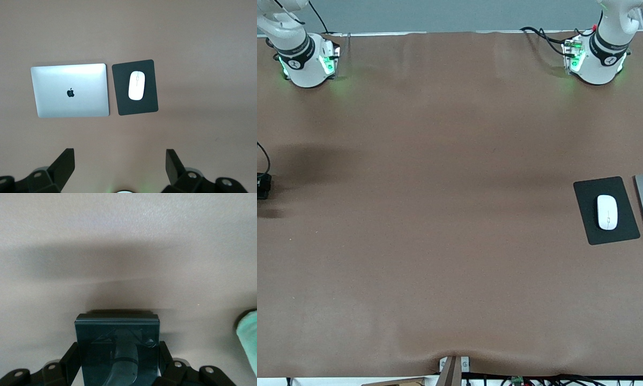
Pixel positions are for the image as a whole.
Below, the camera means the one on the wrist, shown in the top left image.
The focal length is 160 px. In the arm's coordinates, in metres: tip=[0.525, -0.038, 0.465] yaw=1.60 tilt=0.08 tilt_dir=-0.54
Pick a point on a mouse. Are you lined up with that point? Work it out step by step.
Mouse: at (136, 85)
Going straight down, the gripper lands at: (131, 96)
Error right in the image: about 0.019 m
Error up in the image: about 0.044 m
Image right, in the arm's axes = (cos(yaw), sin(yaw)) = (cos(1.60), sin(1.60)) = (-0.029, 1.000)
Image up, in the arm's axes = (-sin(yaw), cos(yaw)) = (-1.000, -0.029)
Move = error right * image right + error up * image up = 0.019 * (-0.029, 1.000) + 0.044 * (-1.000, -0.029) = (-0.045, 0.018) m
Target = tip + move = (0.525, -0.038) + (-0.045, 0.018) = (0.480, -0.020) m
Distance to move = sqrt((-0.045)^2 + 0.018^2) = 0.048 m
Lined up (within 0.02 m)? 0.048 >= 0.02, so no
